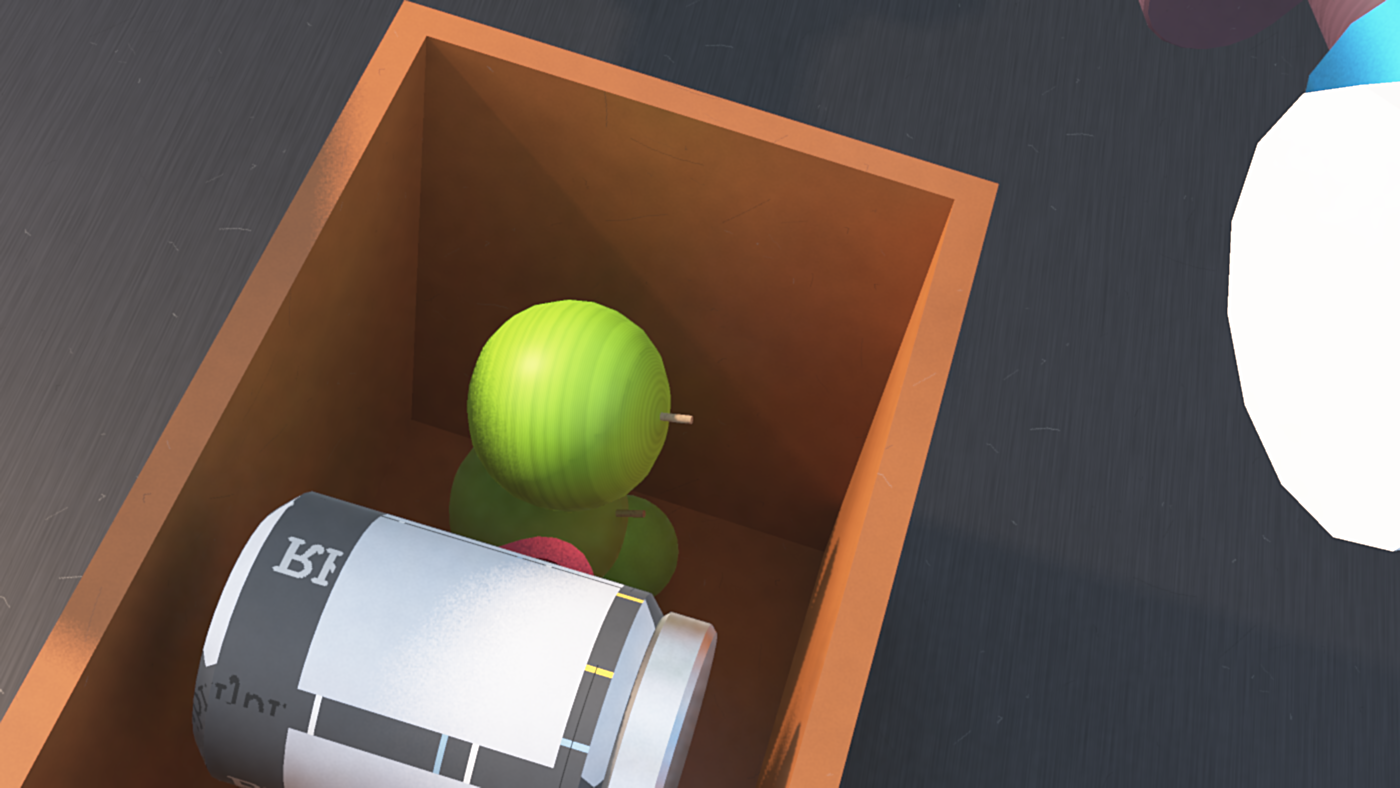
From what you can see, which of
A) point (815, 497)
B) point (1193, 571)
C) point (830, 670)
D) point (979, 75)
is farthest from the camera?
point (979, 75)

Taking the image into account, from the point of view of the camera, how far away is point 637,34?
964mm

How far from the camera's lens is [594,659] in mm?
504

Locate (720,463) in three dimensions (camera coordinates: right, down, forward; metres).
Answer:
(0.008, 0.027, 0.777)

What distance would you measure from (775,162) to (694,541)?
0.209 m

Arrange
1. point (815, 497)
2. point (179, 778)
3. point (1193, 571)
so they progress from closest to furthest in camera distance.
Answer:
1. point (179, 778)
2. point (815, 497)
3. point (1193, 571)

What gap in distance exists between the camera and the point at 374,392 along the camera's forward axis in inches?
28.71

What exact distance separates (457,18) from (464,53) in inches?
0.52

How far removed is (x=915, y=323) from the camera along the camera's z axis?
2.066 ft

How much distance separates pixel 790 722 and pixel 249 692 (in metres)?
0.183

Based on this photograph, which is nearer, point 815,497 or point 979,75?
point 815,497

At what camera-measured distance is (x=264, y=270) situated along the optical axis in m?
0.576

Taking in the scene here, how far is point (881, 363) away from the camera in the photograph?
2.306ft

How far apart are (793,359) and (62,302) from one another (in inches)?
12.53

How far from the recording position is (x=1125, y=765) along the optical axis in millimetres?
772

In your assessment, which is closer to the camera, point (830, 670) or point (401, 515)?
point (830, 670)

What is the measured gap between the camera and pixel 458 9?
957mm

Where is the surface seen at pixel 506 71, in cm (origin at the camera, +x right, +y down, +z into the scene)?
(-6.2, -10.3, 64.2)

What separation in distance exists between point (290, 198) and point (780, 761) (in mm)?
394

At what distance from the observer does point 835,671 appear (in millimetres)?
527

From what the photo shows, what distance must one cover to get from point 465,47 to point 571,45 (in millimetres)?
320

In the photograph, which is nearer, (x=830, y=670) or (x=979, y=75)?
(x=830, y=670)

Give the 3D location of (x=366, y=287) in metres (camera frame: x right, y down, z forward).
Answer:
(-0.111, -0.035, 0.666)
